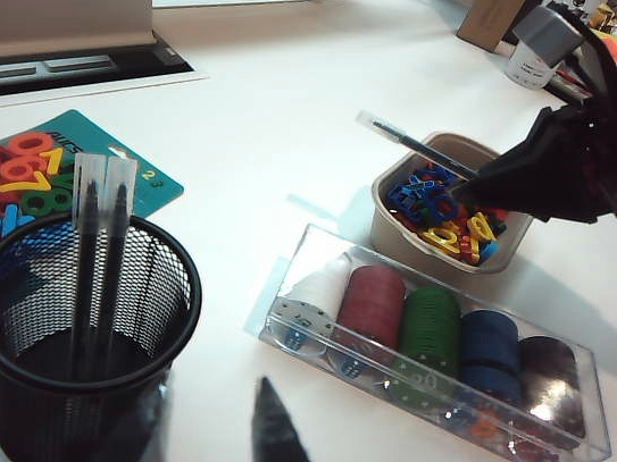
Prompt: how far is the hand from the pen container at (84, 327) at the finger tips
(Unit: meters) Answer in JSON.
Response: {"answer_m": 0.160}

